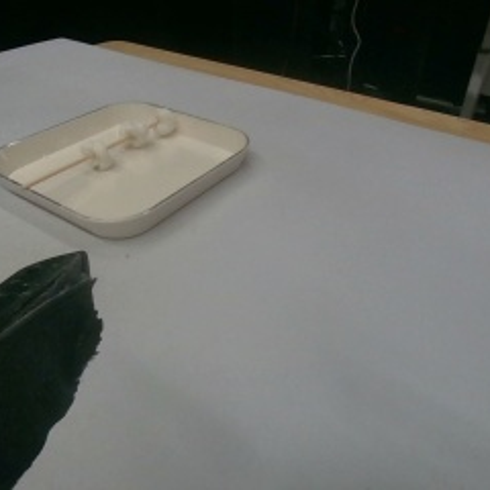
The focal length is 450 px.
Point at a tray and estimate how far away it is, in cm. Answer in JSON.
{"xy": [178, 194], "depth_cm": 28.1}
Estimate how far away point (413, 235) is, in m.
0.277
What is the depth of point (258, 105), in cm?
44.5
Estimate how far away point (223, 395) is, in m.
0.188
